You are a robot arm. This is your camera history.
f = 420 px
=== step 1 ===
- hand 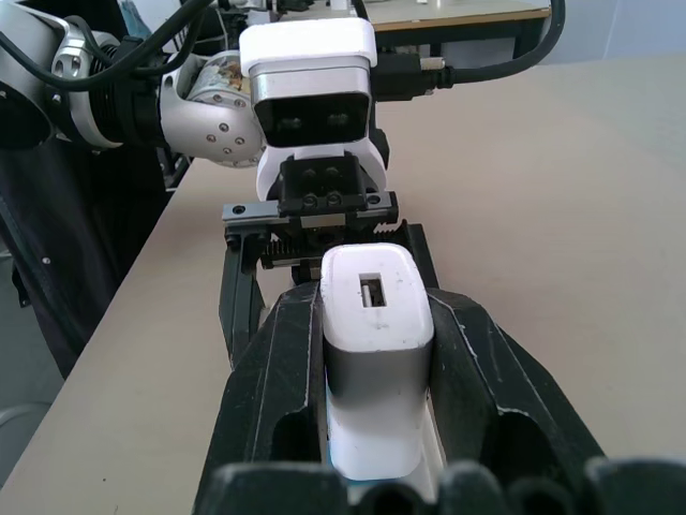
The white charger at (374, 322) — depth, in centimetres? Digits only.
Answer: 8.2
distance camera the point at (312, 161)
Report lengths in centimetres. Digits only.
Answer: 18.2
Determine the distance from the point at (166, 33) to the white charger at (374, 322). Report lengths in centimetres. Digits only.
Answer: 14.7
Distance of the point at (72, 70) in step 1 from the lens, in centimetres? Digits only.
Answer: 23.6
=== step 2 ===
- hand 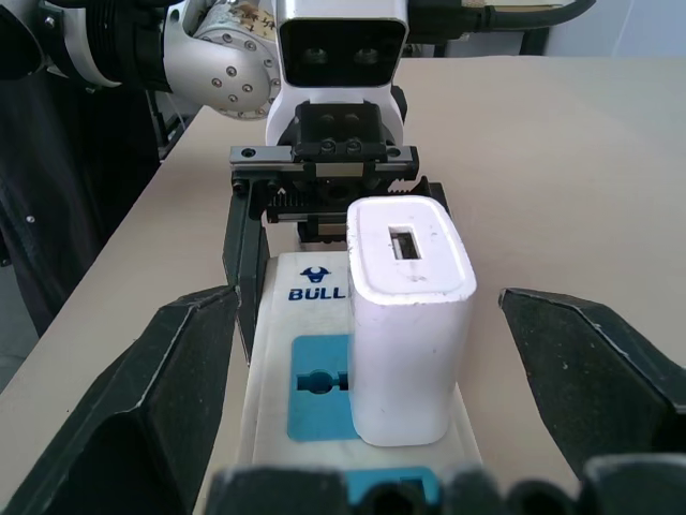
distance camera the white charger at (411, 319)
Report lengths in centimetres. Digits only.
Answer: 7.9
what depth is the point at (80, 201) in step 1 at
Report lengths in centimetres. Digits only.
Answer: 77.0
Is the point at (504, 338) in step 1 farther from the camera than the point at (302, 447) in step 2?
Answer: no
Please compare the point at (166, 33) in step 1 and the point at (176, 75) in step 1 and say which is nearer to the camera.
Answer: point at (166, 33) in step 1
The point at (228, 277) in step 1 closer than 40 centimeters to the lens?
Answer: yes
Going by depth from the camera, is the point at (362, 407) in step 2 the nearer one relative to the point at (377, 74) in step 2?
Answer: yes
